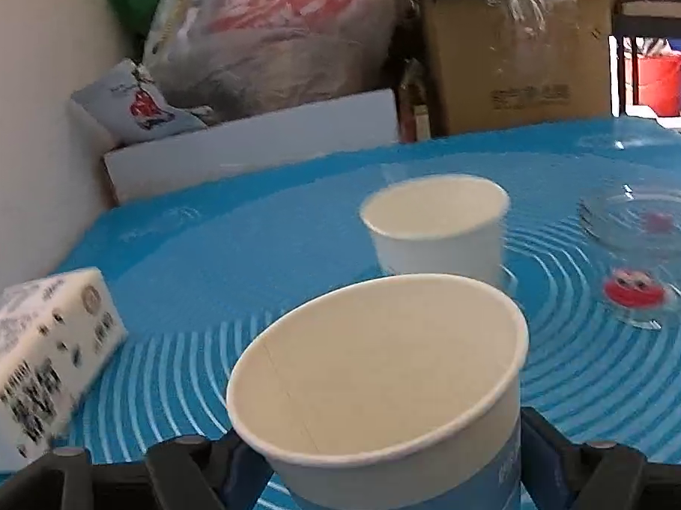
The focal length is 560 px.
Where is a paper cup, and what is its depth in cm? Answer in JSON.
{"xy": [392, 392], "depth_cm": 13.3}
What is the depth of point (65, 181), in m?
0.517
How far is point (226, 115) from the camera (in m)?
0.620
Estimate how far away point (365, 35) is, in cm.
66.3
